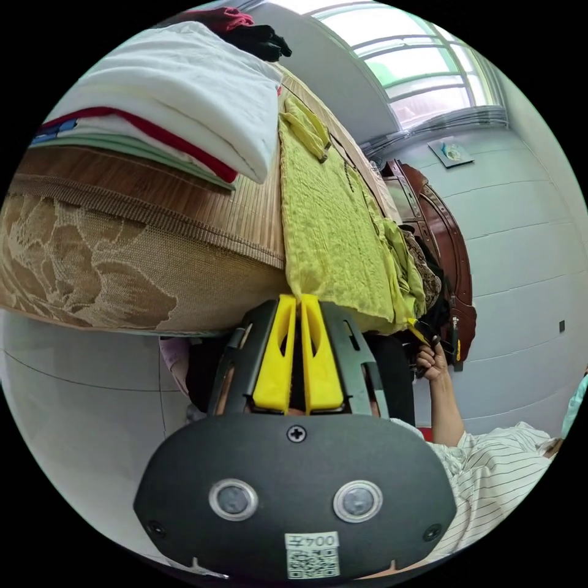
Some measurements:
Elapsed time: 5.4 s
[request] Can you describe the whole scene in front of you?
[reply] A bed with a woven mat on top holds a stack of folded clothes and a yellow-green garment spread out flat, with my gripper at its edge. A person in a striped top is on the right, reaching a hand toward the cloth. Beyond the bed are a pale tiled floor, a dark reddish-brown piece of furniture and a bright window.
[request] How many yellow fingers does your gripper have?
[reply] Two
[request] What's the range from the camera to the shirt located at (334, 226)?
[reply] approx. 35.9 cm
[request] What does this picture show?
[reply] It shows a gripper with yellow fingers at the edge of a yellow-green garment laid out on a bed, next to a stack of folded clothes.
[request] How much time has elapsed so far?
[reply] 5.4 s
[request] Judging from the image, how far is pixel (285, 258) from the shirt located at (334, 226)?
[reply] approx. 21.1 cm
